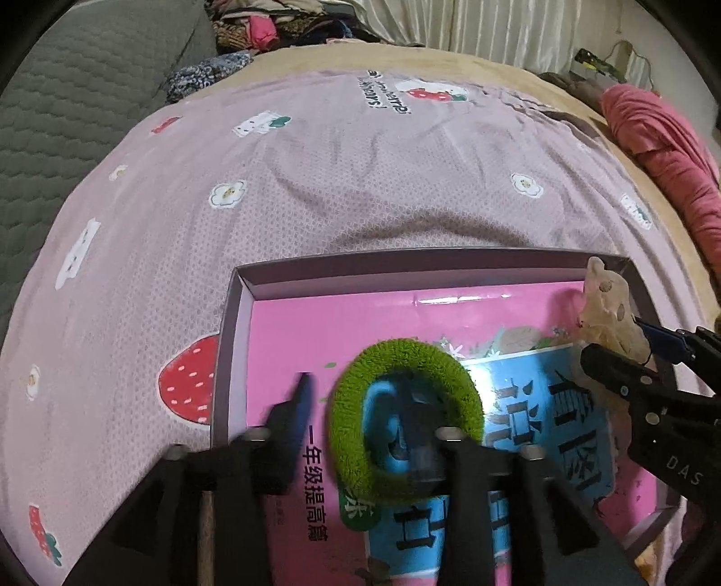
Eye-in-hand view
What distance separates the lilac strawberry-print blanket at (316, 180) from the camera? I'd estimate 20.2 cm.
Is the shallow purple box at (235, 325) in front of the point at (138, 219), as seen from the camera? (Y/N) Y
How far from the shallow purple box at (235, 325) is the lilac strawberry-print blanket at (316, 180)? Approximately 13.3 cm.
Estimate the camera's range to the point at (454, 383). 11.7 cm or so.
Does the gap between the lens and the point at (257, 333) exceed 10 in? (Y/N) N
